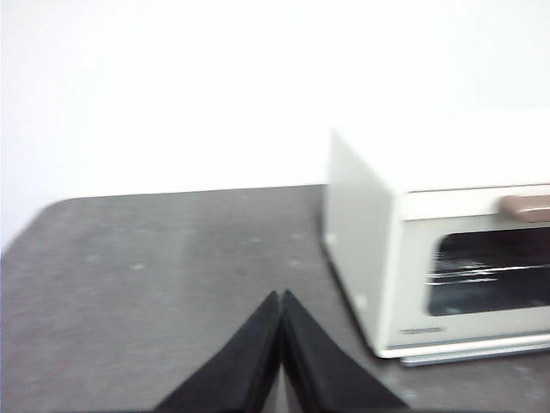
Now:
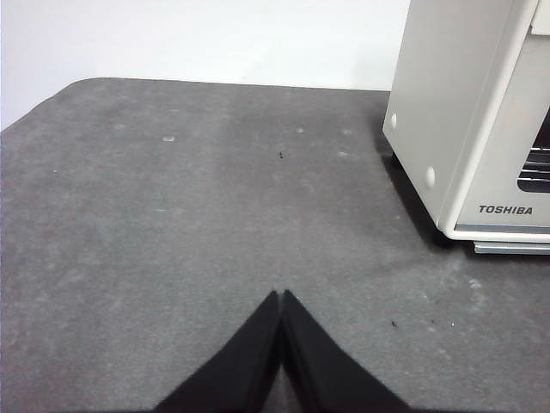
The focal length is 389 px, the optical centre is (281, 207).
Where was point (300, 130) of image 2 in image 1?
[256, 239]
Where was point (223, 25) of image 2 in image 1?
[180, 145]
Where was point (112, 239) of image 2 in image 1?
[97, 392]
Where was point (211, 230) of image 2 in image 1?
[184, 368]
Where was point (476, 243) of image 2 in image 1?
[405, 358]
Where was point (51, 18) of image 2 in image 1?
[18, 153]
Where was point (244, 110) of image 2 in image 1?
[205, 222]
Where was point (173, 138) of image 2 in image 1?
[142, 265]
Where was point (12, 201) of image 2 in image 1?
[2, 360]
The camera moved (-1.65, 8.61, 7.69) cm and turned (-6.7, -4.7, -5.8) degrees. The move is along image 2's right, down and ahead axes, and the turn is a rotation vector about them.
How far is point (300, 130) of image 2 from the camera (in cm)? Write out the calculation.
Match in image 1: (256, 239)
Lens distortion: small
Corrected for the turn = (256, 239) rotated by (6.7, 4.7, 5.8) degrees = (287, 192)
Parallax in y = 192 - 130 = 62 px
Pixels from centre = 192 - 207 = -15 px
Depth = (focal length * move down - pixels from centre * move ahead) / parallax = (389 * 8.61 - (-15) * 7.69) / 62 = (3349.29 - (-115.35)) / 62 = 3464.64 / 62 = 55.9 cm
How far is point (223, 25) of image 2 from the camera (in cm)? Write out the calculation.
Match in image 1: (180, 145)
Lens distortion: small
Corrected for the turn = (180, 145) rotated by (6.7, 4.7, 5.8) degrees = (220, 90)
Parallax in y = 90 - 25 = 65 px
Pixels from centre = 90 - 207 = -117 px
Depth = (focal length * move down - pixels from centre * move ahead) / parallax = (389 * 8.61 - (-117) * 7.69) / 65 = (3349.29 - (-899.73)) / 65 = 4249.02 / 65 = 65.4 cm
